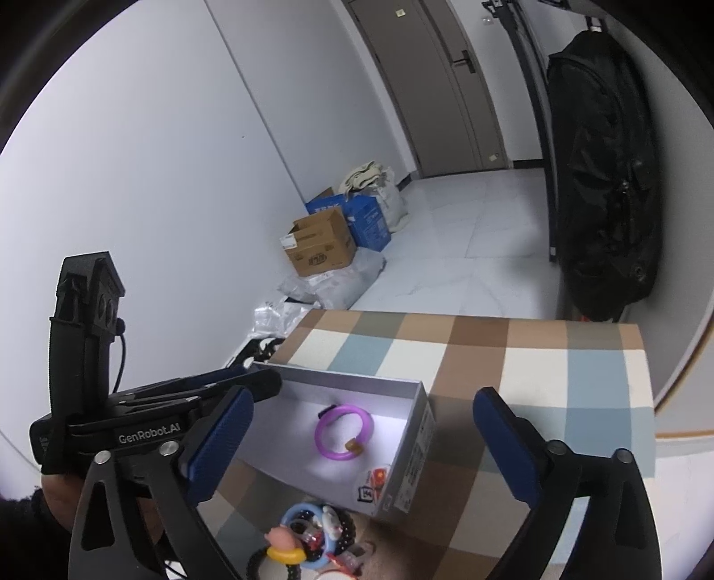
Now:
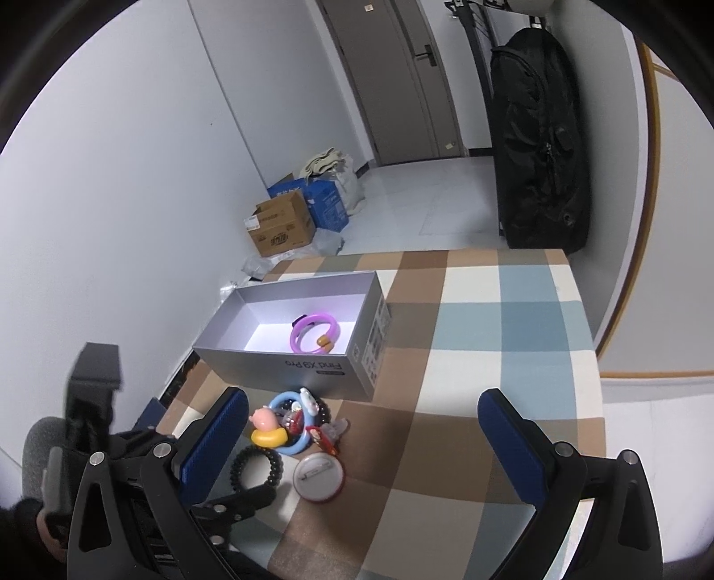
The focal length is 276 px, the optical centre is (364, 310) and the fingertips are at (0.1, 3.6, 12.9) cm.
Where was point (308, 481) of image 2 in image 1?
out of view
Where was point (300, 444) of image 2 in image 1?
[320, 563]
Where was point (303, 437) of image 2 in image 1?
[323, 559]
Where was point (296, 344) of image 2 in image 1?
[322, 441]
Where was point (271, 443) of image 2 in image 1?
[289, 559]
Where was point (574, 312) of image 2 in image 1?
[646, 423]
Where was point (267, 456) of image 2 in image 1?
[285, 563]
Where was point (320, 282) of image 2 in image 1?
[355, 379]
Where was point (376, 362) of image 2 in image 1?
[412, 487]
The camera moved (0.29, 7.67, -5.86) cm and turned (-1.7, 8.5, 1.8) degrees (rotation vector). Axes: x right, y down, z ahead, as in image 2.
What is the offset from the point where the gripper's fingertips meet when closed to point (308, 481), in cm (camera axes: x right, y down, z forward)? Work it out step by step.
Same point in image 1: out of view, so can't triangulate
Depth by eye: about 17.4 cm
Right of the camera: about -4.2 cm
Down from the camera: about 12.7 cm
Offset = (right, down, depth) - fingertips = (-4.2, 12.7, 17.4) - (0.1, 3.6, 12.9) = (-4.3, 9.1, 4.5) cm
Would closing now pinch that exact spot? no
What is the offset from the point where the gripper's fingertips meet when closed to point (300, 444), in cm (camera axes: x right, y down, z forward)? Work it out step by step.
Same point in image 1: (320, 563)
Lens distortion: too large to triangulate
Depth by eye: about 19.0 cm
Right of the camera: about -4.9 cm
Down from the camera: about 10.3 cm
Offset = (right, down, depth) - fingertips = (-4.9, 10.3, 19.0) - (0.1, 3.6, 12.9) = (-5.0, 6.7, 6.1) cm
Would closing now pinch that exact spot? no
